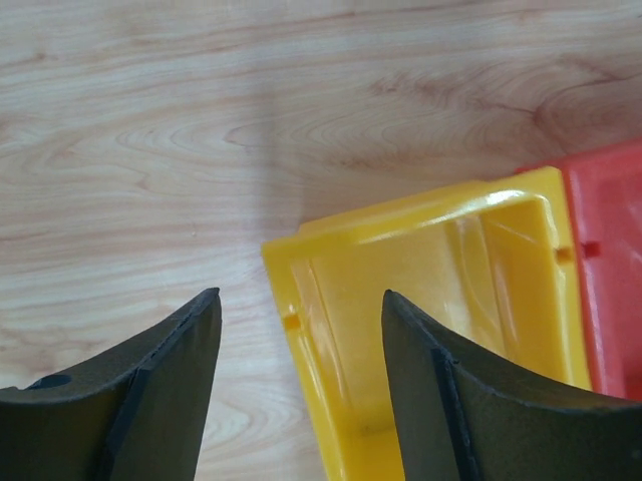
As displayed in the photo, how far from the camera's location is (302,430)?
0.28 m

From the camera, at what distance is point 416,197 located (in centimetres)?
24.1

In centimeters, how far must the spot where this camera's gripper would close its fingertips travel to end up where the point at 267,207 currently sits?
10.9

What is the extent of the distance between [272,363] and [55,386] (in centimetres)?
21.4

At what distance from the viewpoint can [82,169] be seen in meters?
0.24

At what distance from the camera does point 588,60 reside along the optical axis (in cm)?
22.8

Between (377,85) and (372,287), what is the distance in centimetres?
11.2

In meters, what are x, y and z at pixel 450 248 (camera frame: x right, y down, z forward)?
(0.073, 0.004, 0.248)

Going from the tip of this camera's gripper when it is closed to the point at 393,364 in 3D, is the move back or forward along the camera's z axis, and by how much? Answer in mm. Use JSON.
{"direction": "back", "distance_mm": 20}

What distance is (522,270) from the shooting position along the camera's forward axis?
20.2cm

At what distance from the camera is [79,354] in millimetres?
272

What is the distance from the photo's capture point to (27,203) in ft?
0.82

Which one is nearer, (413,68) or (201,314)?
(201,314)

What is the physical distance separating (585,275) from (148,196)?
22.0cm

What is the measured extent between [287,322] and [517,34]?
186mm

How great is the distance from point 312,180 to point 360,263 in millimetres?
54

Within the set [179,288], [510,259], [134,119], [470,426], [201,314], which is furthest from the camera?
[179,288]

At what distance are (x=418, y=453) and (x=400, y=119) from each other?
17.8cm

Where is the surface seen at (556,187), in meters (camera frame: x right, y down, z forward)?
(0.088, -0.020, 0.165)

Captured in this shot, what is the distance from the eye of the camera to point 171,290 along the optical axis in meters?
0.26

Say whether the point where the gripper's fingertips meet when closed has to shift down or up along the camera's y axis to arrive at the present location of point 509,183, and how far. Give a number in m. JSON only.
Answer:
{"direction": "up", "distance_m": 0.040}

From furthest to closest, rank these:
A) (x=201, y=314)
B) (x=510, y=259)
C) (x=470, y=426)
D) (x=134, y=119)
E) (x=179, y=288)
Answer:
(x=179, y=288)
(x=134, y=119)
(x=510, y=259)
(x=201, y=314)
(x=470, y=426)

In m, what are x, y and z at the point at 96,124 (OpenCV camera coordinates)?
(-0.127, -0.065, 0.240)

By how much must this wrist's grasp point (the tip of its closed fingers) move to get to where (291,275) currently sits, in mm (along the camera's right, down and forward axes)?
(-5, -5, 25)

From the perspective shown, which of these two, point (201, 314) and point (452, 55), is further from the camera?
point (452, 55)

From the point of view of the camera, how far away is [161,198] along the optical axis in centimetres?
24.8
